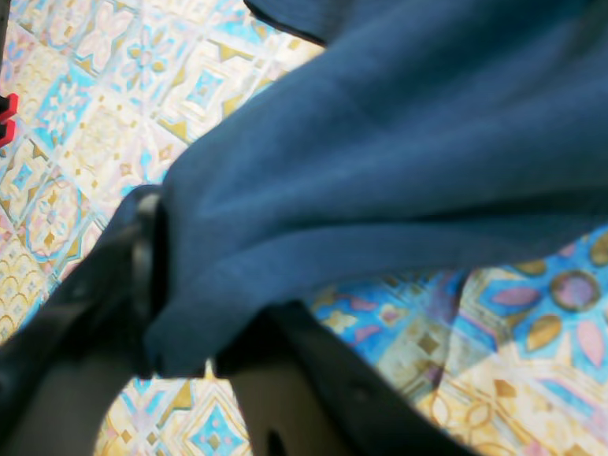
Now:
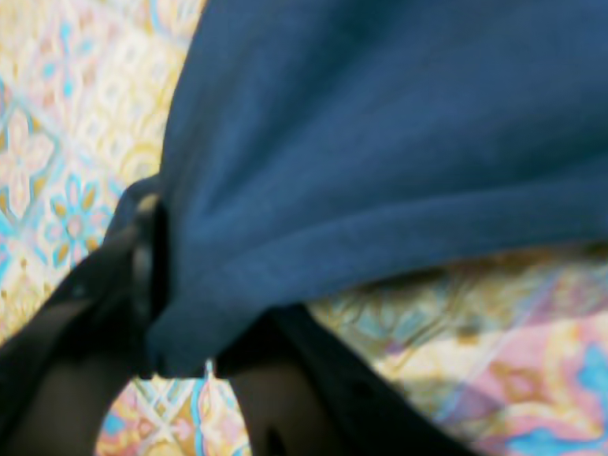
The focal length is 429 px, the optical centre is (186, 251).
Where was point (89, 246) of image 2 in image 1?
hidden
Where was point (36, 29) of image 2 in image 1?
[119, 153]
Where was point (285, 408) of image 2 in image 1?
on the gripper
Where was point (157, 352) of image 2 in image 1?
on the gripper
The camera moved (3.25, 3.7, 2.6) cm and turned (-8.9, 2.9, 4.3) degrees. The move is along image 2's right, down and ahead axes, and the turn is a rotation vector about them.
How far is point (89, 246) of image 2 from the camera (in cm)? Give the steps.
Same point in image 1: hidden, so can't triangulate
Depth ≈ 28.9 cm
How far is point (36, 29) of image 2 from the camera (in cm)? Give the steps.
Same point in image 1: (119, 153)
Lens distortion: small
Without the rotation = (119, 153) rotated by (8.9, -2.9, -4.3) degrees = (82, 85)
Disparity in y = 85 - 29 = 56 px
Pixels from centre = 85 - 251 = -166 px
Depth = (focal length · move down - pixels from centre · move ahead) / disparity = (429 · 3.7 - (-166) · 2.6) / 56 = (1587.3 - (-431.6)) / 56 = 2018.9 / 56 = 36.1 cm
